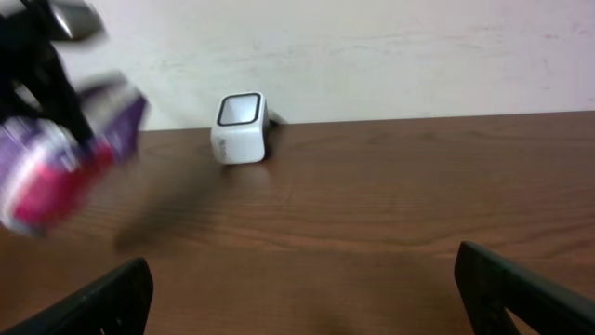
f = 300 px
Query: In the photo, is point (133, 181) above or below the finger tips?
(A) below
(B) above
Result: (B) above
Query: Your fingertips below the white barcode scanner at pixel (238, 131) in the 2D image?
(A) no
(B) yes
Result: (B) yes
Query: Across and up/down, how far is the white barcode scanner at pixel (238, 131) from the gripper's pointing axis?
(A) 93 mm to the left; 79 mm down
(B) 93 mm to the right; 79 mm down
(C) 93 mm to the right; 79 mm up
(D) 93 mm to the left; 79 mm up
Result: (A) 93 mm to the left; 79 mm down
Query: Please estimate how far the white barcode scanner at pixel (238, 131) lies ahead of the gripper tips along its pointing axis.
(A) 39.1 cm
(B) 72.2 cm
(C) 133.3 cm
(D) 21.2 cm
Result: (A) 39.1 cm
